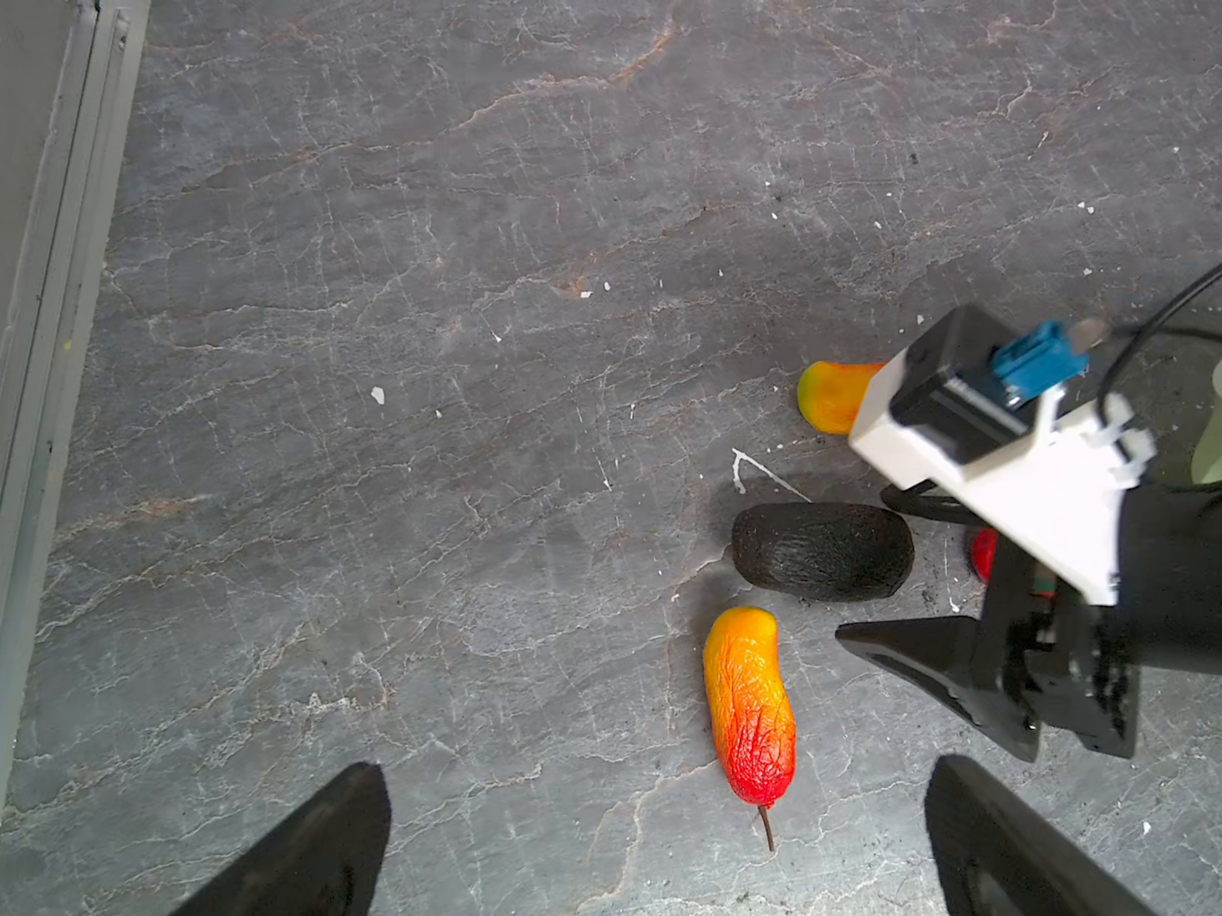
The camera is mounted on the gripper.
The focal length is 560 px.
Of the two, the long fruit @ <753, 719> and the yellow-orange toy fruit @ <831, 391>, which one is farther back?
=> The yellow-orange toy fruit
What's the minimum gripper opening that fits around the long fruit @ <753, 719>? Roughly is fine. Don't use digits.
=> Four centimetres
